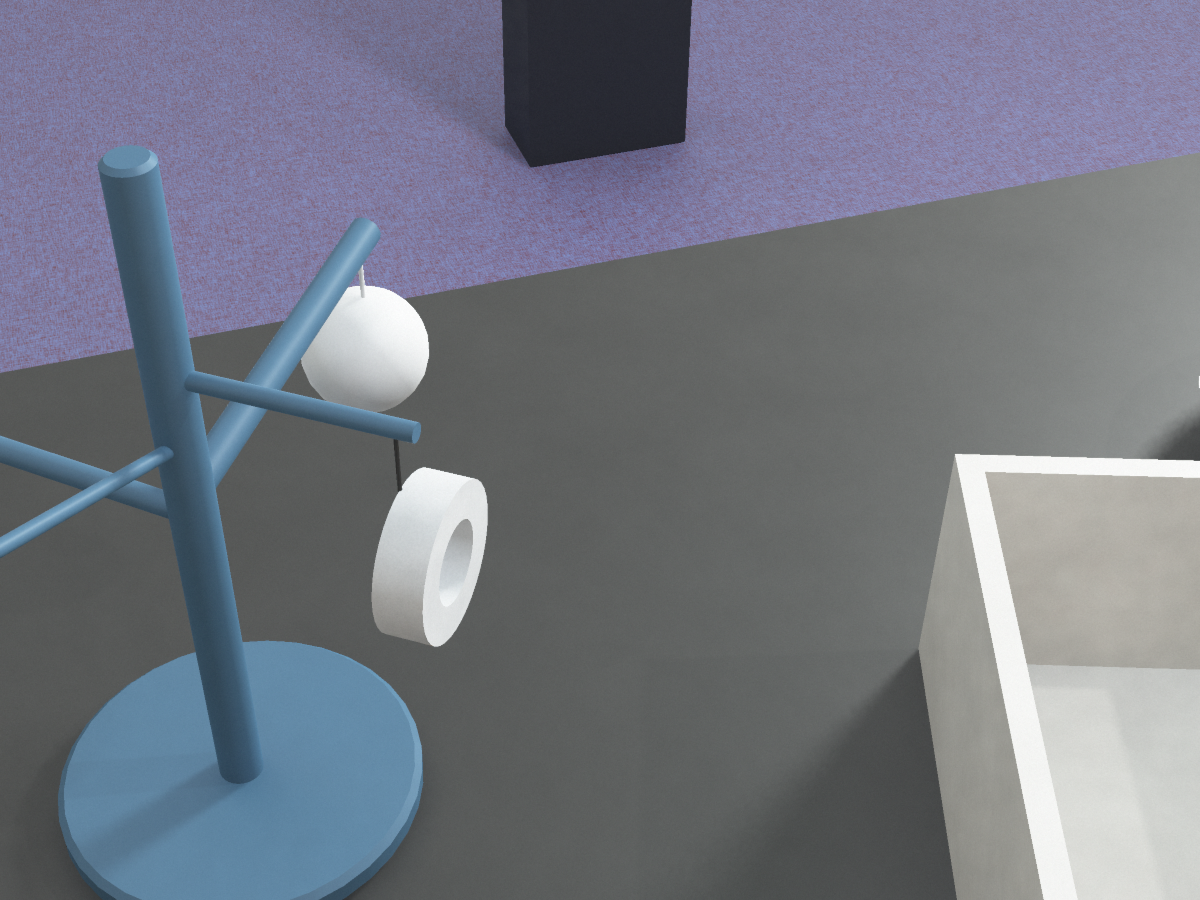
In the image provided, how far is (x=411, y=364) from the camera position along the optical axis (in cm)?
74.9

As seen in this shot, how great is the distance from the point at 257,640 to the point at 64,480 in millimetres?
186

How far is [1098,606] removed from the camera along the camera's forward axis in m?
0.776

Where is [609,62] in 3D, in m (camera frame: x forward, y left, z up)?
(2.779, -0.015, 0.626)

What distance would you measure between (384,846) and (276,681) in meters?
0.105

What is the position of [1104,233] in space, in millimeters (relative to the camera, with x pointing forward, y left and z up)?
(1091, -320, 137)

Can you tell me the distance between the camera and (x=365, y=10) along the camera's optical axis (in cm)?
329.8

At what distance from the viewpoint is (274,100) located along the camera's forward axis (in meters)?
3.023

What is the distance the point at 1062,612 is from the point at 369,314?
338mm

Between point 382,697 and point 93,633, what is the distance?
5.99 inches

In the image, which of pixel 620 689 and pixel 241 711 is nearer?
pixel 241 711

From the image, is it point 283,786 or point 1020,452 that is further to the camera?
point 1020,452

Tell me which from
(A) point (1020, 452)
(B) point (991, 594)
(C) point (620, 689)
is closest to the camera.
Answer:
(B) point (991, 594)

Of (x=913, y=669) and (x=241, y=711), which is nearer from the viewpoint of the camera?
(x=241, y=711)

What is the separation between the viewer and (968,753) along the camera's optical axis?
69.0 centimetres

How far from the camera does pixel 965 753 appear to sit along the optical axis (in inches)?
27.39

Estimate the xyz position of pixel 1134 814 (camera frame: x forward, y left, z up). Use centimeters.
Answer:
(73.5, -22.8, -15.6)

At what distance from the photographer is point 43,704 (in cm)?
78.0

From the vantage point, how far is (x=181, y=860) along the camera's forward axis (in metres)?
0.698

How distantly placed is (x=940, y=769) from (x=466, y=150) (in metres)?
2.275

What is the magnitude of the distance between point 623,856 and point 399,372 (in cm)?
22.7

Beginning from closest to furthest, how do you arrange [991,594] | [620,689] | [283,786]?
[991,594] < [283,786] < [620,689]

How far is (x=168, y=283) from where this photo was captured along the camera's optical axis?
569mm
